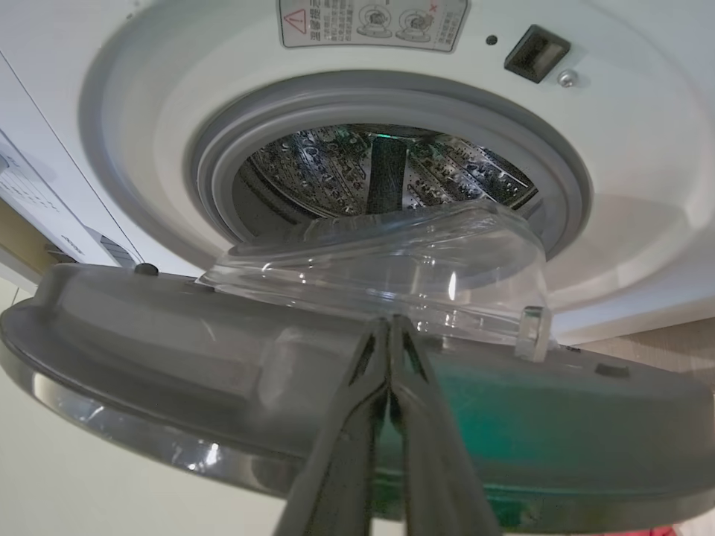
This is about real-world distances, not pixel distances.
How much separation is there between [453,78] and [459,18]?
0.104 ft

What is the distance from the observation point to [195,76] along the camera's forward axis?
197 mm

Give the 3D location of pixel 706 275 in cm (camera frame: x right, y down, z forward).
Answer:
(35.8, 0.8, 33.8)

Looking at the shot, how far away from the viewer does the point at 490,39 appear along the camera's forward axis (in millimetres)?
159

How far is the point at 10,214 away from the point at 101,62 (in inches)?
13.88

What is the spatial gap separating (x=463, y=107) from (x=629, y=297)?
36.3 cm

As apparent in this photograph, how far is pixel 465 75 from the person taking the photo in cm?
17.8

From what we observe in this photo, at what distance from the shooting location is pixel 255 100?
214mm

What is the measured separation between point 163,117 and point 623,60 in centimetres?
25.3

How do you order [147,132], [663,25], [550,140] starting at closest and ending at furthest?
[663,25] < [550,140] < [147,132]

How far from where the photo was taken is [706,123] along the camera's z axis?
176 millimetres

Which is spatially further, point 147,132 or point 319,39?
point 147,132

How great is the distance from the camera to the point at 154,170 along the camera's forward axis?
0.282 meters

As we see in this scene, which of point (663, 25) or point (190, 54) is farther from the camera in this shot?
point (190, 54)

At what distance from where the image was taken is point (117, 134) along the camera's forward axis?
0.792 feet

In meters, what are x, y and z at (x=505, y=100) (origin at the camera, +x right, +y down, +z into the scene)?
(0.079, -0.090, 0.189)

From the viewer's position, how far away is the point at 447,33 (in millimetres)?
159
